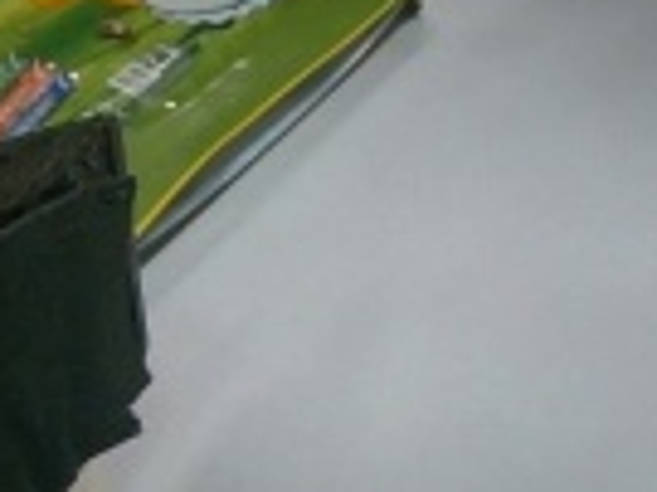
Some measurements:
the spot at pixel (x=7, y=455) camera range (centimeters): 7.7
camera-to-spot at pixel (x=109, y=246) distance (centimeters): 8.6
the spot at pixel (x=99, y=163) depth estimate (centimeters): 8.6
